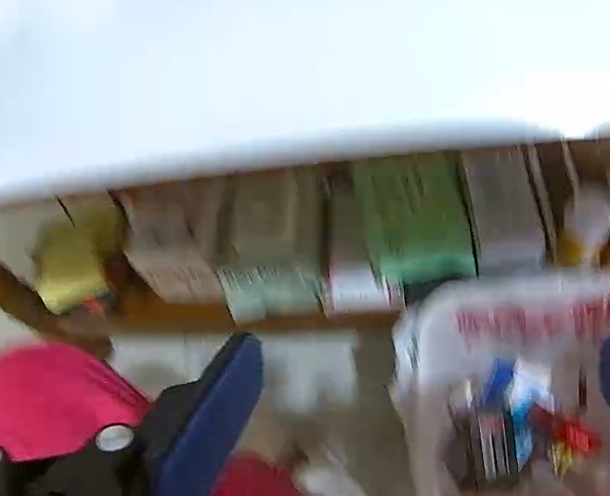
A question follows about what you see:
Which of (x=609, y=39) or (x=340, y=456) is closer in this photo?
(x=609, y=39)

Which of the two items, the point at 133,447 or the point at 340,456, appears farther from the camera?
the point at 340,456

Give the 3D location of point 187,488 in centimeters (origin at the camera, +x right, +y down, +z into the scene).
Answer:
(-2.3, 4.3, 8.2)

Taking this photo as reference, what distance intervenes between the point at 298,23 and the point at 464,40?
83 mm

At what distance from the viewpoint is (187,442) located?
3.33 inches

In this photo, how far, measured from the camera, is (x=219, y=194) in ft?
1.732

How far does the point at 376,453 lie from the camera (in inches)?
23.72

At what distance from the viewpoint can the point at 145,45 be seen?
25.5cm

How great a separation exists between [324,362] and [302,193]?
0.873 feet

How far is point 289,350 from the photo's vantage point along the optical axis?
0.701 m

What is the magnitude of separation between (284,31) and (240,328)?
38.1cm

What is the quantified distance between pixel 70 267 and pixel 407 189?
0.400 m

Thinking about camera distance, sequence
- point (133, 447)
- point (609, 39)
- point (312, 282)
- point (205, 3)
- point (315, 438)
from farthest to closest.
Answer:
point (315, 438) > point (312, 282) > point (205, 3) > point (609, 39) > point (133, 447)

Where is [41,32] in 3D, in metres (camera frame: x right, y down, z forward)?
(-0.205, -0.148, 0.309)

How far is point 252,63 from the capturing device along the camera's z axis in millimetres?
221

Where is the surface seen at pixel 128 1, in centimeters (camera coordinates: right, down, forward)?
(-12.7, -15.7, 29.1)

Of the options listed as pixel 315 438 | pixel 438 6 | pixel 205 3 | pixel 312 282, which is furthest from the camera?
pixel 315 438

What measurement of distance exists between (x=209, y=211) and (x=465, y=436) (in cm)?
37.9

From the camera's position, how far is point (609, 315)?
41.6 centimetres

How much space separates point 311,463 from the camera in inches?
21.46

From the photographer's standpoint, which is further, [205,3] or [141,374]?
[141,374]

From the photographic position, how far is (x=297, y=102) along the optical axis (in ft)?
0.662

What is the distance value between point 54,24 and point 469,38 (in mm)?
293
